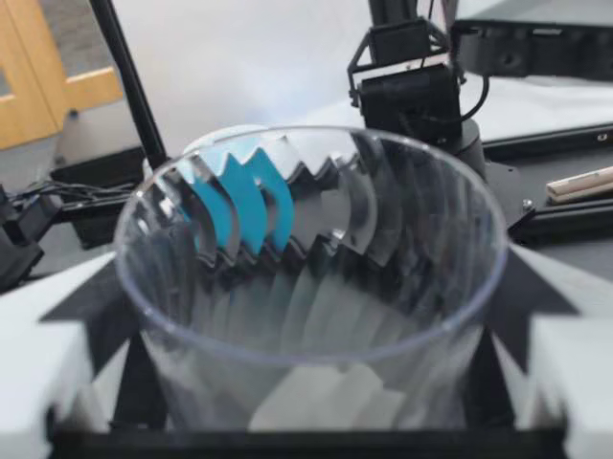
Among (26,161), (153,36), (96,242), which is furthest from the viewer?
(26,161)

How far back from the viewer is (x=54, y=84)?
344.7cm

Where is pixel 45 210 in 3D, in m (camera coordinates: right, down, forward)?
(-0.335, -0.036, 0.792)

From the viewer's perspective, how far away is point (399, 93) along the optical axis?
52.9cm

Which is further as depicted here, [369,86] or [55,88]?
[55,88]

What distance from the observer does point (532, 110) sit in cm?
79.2

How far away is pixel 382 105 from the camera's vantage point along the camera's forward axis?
536 mm

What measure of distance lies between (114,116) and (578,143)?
7.695ft

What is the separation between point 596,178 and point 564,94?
0.244 meters

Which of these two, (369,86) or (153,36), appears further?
(153,36)

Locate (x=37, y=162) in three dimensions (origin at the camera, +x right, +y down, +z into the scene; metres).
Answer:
(-1.351, -0.388, 3.097)

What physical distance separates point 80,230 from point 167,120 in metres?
1.589

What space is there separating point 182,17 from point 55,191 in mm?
285

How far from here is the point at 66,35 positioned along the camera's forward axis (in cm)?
369.6

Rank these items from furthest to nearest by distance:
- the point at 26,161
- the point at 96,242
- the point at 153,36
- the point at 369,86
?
1. the point at 26,161
2. the point at 96,242
3. the point at 153,36
4. the point at 369,86

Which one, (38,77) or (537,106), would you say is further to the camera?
(38,77)

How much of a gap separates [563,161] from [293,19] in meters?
0.377

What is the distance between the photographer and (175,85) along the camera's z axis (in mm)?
778

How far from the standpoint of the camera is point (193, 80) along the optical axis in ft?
2.577

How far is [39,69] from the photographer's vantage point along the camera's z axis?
11.129 ft

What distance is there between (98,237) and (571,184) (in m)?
1.931

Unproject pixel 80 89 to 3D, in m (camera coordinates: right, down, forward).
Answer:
(-1.281, -0.858, 3.505)

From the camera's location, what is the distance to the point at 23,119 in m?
3.439
